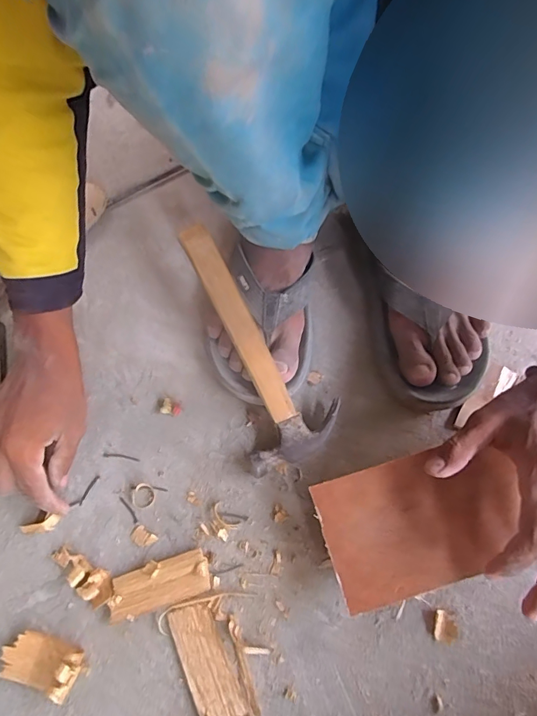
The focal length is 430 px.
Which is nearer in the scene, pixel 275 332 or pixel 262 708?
pixel 262 708

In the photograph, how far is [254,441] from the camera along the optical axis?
42.2 centimetres

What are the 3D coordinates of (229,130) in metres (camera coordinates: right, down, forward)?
(-0.019, -0.111, 0.215)

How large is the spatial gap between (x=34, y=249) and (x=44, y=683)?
0.343 metres

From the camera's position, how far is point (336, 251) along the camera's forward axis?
520 millimetres

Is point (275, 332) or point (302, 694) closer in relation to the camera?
point (302, 694)

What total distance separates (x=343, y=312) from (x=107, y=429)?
0.280m

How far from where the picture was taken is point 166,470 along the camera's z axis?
41.2cm

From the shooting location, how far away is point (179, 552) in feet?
1.232

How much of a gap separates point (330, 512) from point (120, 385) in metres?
0.251

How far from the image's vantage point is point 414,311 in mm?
430

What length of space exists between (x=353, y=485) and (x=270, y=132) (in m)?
0.272

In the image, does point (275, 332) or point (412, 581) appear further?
point (275, 332)

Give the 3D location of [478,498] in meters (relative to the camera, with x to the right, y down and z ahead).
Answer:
(0.173, 0.116, 0.352)

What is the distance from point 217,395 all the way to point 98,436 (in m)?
0.126

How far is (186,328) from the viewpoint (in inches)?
19.01

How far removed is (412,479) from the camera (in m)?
0.360

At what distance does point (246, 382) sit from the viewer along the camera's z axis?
433 millimetres

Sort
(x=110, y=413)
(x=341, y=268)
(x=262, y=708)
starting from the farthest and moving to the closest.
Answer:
(x=341, y=268), (x=110, y=413), (x=262, y=708)

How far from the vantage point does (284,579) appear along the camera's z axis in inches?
14.39

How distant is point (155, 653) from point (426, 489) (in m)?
0.260

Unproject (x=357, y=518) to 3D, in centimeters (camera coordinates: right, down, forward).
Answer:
(7.4, 13.3, 35.3)

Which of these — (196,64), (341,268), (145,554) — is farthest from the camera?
(341,268)
